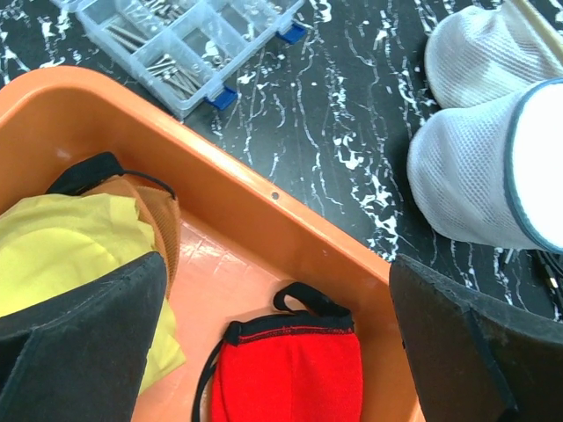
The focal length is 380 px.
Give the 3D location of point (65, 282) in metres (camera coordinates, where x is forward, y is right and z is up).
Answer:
(0.270, -0.154, -0.051)

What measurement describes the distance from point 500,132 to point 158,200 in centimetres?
29.7

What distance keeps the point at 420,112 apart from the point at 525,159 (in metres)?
0.186

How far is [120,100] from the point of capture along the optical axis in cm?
26.6

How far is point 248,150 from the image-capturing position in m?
0.403

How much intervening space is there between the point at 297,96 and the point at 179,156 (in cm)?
20.1

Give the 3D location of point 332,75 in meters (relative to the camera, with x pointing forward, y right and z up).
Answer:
(0.456, 0.062, 0.163)

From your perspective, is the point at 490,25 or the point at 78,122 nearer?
the point at 78,122

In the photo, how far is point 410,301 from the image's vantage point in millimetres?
125

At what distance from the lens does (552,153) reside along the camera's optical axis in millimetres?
337

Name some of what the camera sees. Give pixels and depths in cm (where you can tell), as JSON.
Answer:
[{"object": "yellow cloth", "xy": [48, 255], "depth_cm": 26.5}, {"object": "orange bin", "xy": [268, 198], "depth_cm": 28.3}, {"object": "clear parts box", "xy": [180, 44]}, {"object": "blue-trimmed bag", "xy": [523, 176], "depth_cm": 31.9}]

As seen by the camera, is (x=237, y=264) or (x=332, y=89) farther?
(x=332, y=89)

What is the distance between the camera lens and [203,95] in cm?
36.5

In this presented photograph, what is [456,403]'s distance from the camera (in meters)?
0.092

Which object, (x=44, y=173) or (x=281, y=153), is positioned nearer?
(x=44, y=173)

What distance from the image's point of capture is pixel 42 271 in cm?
26.7

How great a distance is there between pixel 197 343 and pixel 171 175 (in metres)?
0.152

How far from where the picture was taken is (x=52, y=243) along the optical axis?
263 mm
